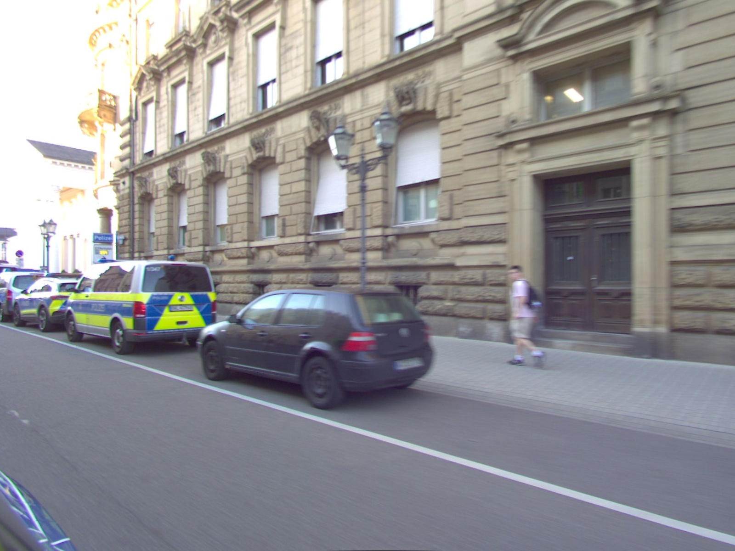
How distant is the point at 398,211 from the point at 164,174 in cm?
1482

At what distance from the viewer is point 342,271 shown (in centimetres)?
1420

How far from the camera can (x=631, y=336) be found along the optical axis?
8.62m

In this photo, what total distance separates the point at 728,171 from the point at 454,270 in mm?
5799

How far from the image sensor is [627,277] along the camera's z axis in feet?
29.9

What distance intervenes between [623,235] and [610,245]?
12.8 inches

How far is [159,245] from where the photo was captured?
23547 mm

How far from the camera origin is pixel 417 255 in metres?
12.6

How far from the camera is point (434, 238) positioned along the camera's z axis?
1207 cm

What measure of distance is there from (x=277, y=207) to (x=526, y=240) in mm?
10490

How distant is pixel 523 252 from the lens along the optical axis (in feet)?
32.2

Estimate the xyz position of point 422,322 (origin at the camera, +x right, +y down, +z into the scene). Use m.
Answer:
(0.73, 0.60, 5.99)

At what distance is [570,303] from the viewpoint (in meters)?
9.86

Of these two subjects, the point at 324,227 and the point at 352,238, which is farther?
the point at 324,227

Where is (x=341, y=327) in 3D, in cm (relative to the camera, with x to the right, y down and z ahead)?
(-30, 58, 536)

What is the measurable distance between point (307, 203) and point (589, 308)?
31.7 feet

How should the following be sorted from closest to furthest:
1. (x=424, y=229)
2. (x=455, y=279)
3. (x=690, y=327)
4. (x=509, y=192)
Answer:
(x=690, y=327), (x=509, y=192), (x=455, y=279), (x=424, y=229)

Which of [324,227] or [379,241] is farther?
[324,227]

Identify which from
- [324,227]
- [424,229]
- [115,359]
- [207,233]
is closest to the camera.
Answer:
[115,359]

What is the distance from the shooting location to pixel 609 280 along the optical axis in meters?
9.37

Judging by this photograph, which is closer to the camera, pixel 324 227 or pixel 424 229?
pixel 424 229

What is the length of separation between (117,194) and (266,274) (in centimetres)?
1729

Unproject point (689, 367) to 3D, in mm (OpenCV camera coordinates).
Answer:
(5309, 1478, 7348)
